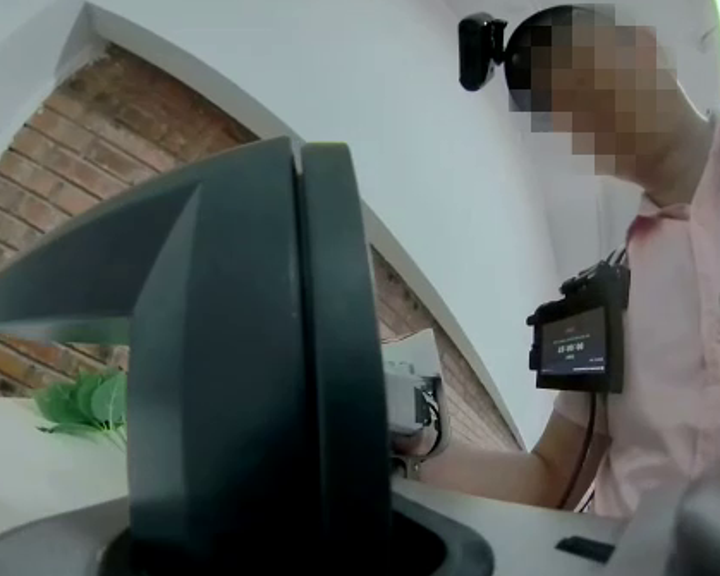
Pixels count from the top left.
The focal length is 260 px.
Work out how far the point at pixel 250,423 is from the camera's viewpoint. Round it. 5 centimeters
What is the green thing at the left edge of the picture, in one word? Leaves
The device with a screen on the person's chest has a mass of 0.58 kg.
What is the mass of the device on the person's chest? The device on the person's chest has a mass of 0.58 kg.
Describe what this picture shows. A person in a pink shirt, with a camera on their head and a screen device on their chest, stands behind a large dark gripper part, with a white wall and brickwork in the background.
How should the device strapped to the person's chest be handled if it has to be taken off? Hold it by its edges, keep fingers off the screen, and avoid pulling on the cable hanging below it.
